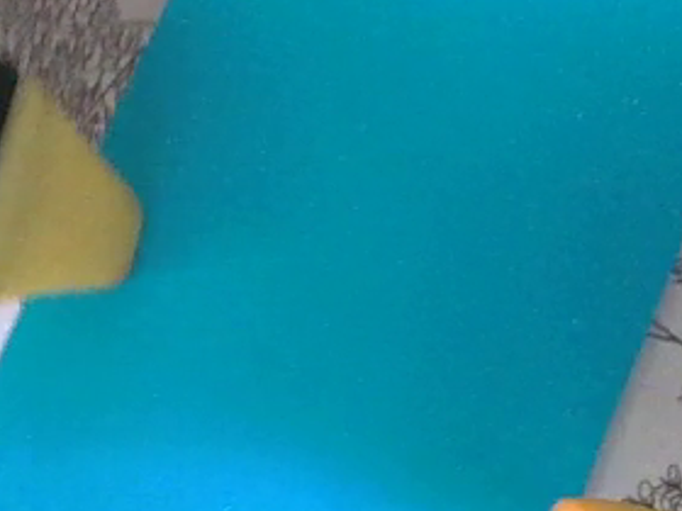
Between pixel <103, 166> and pixel <490, 208>, the one more in the foreground is pixel <103, 166>.
The camera is separated from pixel <132, 215> by six inches.
From where the picture was taken, pixel <339, 337> is about seven inches away.
The distance separating pixel <490, 208> and pixel <327, 32> is roughly two inches.
From the viewpoint of this photo, pixel <661, 322> is seven inches away.
